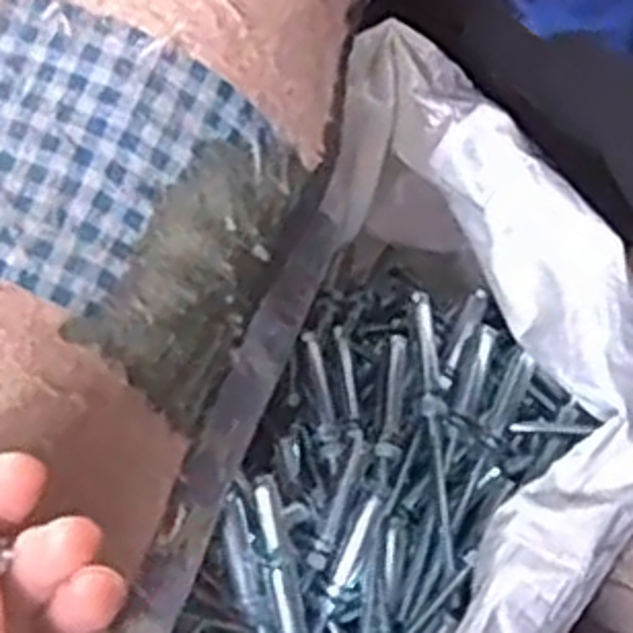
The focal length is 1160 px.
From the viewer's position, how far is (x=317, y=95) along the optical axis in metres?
0.40

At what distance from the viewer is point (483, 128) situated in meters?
0.45

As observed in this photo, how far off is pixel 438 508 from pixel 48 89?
27.1cm

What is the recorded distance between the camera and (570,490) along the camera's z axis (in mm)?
425

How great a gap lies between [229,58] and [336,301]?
0.820ft

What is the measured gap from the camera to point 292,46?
372mm

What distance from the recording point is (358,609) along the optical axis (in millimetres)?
493

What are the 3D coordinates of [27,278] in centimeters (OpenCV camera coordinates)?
(-8.0, -1.1, 31.8)

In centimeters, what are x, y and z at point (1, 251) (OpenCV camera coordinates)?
(-8.8, -1.8, 31.9)

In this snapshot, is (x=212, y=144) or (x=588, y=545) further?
(x=588, y=545)

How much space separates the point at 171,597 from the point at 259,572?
0.06 m

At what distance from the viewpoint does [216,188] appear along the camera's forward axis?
349 mm

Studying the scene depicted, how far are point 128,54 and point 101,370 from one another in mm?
92

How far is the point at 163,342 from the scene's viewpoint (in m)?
0.34

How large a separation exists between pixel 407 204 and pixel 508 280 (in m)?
0.11

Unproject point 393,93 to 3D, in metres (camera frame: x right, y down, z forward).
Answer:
(0.030, -0.088, 0.471)

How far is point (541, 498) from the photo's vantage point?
0.42m

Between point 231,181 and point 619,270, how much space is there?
0.16 metres

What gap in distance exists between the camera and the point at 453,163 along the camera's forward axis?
0.46 meters
